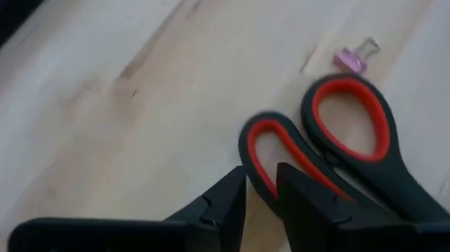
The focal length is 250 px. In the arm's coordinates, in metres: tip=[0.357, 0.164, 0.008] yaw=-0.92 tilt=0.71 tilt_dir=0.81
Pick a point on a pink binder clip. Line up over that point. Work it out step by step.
Pink binder clip: pixel (350, 60)
Where the gripper would land: (260, 177)
Gap right in the image ≈ 0.050 m
Gap up in the image ≈ 0.060 m
Image right, in the arm's axes = (cos(yaw), sin(yaw)) = (cos(-0.92), sin(-0.92)) = (0.606, -0.796)
Image up, in the arm's axes = (-sin(yaw), cos(yaw)) = (0.796, 0.606)
Move = gap right × image right + gap up × image up = 0.050 × (0.606, -0.796) + 0.060 × (0.796, 0.606) = (0.078, -0.003) m
New position = tip + move = (0.357, 0.164) + (0.078, -0.003) = (0.435, 0.161) m
Length of the move = √(0.078² + (-0.003)²) = 0.078 m
Already lined up (within 0.02 m)? 0.078 ≥ 0.02, so no
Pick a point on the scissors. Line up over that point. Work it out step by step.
Scissors: pixel (378, 169)
Where the gripper would land: (260, 177)
Gap right in the image ≈ 0.053 m
Gap up in the image ≈ 0.001 m
Image right, in the arm's axes = (cos(yaw), sin(yaw)) = (cos(-0.92), sin(-0.92)) = (0.606, -0.796)
Image up, in the arm's axes = (-sin(yaw), cos(yaw)) = (0.796, 0.606)
Move = gap right × image right + gap up × image up = 0.053 × (0.606, -0.796) + 0.001 × (0.796, 0.606) = (0.033, -0.042) m
New position = tip + move = (0.357, 0.164) + (0.033, -0.042) = (0.390, 0.122) m
Length of the move = √(0.033² + (-0.042)²) = 0.053 m
Already lined up (within 0.02 m)? 0.053 ≥ 0.02, so no
